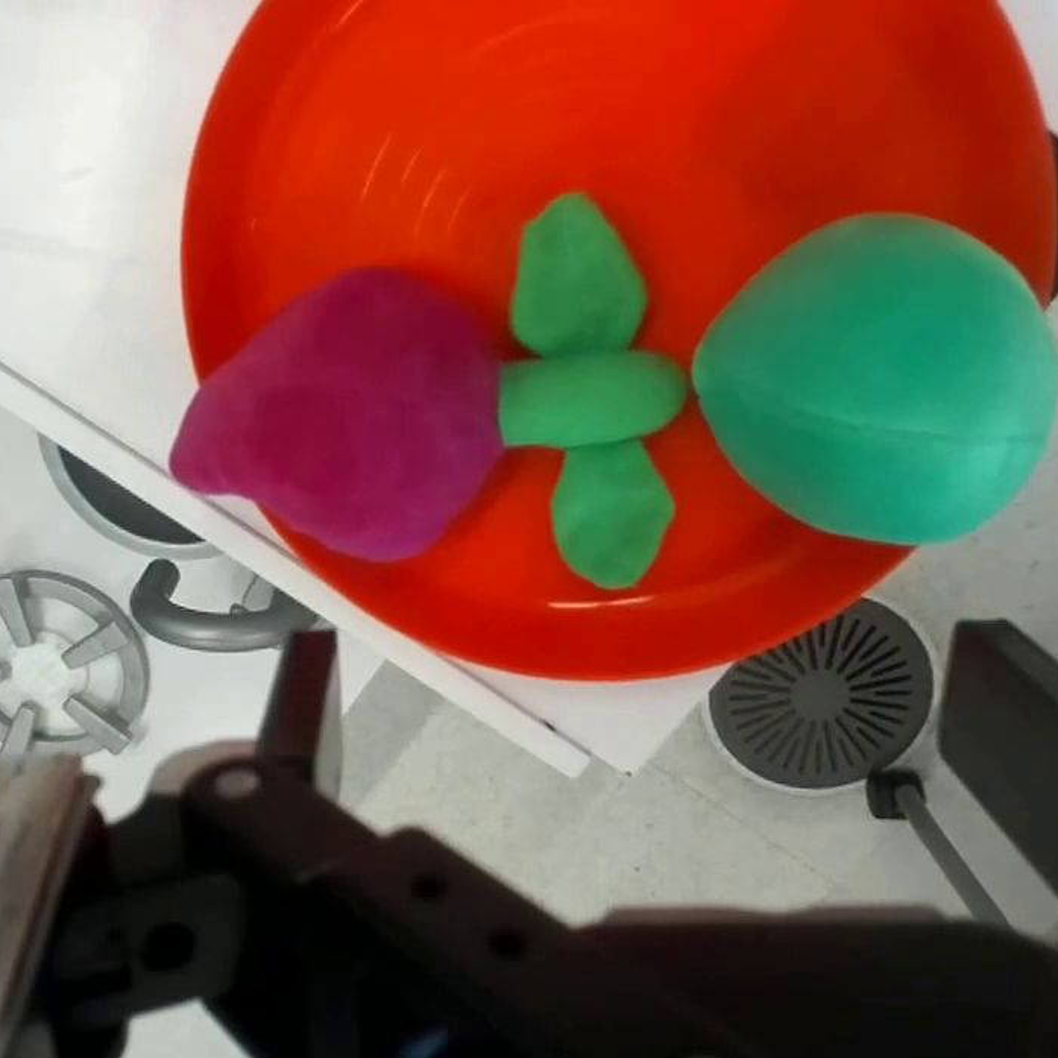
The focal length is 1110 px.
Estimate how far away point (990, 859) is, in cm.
121.5
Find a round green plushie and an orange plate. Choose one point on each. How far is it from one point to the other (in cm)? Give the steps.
Round green plushie: pixel (881, 378), depth: about 19.8 cm
Orange plate: pixel (600, 105), depth: about 24.1 cm
Difference across the image: about 7.9 cm
Depth difference = 24.1 - 19.8 = 4.3 cm
Total distance = sqrt(difference across the image^2 + depth difference^2) = sqrt(7.9^2 + 4.3^2) = 9.0 cm
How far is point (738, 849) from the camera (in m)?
1.244
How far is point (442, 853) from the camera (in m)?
0.095
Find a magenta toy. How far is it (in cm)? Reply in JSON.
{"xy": [374, 425], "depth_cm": 22.4}
